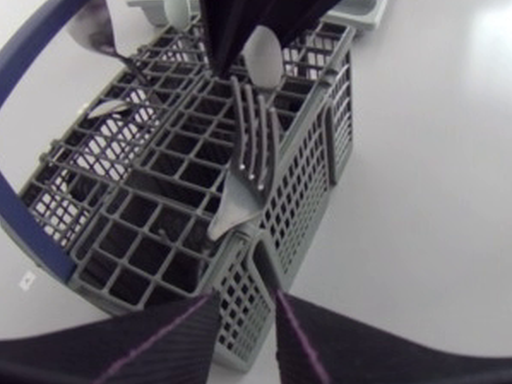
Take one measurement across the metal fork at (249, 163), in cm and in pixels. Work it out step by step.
Physical span ≈ 2.2 cm
Edges: (229, 160), (276, 167)
Apparent span = √((276 − 229)² + (167 − 160)²) = 48 px
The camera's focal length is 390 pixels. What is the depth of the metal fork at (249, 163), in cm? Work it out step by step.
Depth = focal length × physical span / apparent span = 390 × 2.2 / 48 = 17.9 cm
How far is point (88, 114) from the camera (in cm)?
22.5
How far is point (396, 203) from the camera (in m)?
0.294
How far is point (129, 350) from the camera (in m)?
0.054
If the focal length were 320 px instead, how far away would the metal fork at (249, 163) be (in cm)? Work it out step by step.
Depth = focal length × physical span / apparent span = 320 × 2.2 / 48 = 14.7 cm
